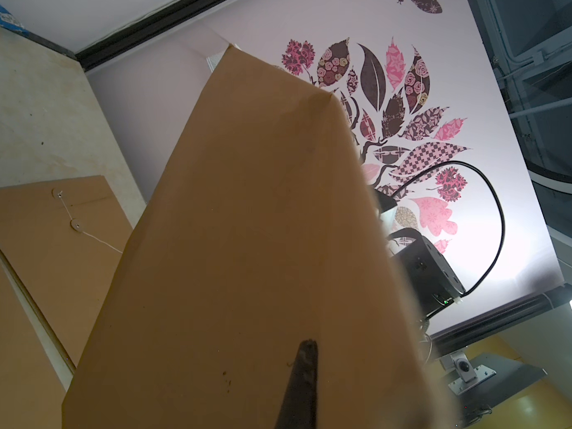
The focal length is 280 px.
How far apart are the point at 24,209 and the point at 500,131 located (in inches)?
38.46

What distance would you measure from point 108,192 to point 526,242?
1.019 meters

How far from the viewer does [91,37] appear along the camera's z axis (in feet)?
2.279

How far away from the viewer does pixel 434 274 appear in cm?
22.1

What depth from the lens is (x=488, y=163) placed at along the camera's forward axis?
26.26 inches

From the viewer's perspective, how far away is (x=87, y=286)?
0.494m

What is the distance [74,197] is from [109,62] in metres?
0.403

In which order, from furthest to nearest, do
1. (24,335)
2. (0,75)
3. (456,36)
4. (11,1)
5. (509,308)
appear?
(509,308), (456,36), (11,1), (0,75), (24,335)

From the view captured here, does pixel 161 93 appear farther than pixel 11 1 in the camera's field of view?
Yes

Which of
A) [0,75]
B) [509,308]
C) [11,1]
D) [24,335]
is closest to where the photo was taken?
[24,335]

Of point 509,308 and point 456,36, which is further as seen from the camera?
point 509,308

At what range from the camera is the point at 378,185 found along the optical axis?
714 mm

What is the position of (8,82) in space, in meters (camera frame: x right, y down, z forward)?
(-0.460, -0.208, 0.507)

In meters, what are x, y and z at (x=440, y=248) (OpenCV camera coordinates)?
(0.422, 0.085, 0.717)

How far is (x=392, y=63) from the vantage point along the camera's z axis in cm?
66.7

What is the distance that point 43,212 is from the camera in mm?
474

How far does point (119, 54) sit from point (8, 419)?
0.716 metres

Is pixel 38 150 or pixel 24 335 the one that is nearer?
pixel 24 335

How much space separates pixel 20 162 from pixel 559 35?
3.004m

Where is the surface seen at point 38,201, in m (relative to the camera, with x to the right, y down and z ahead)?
(-0.379, -0.020, 0.473)

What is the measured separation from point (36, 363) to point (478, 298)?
0.904 meters

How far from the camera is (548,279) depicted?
68.8 cm

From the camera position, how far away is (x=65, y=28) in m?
0.643
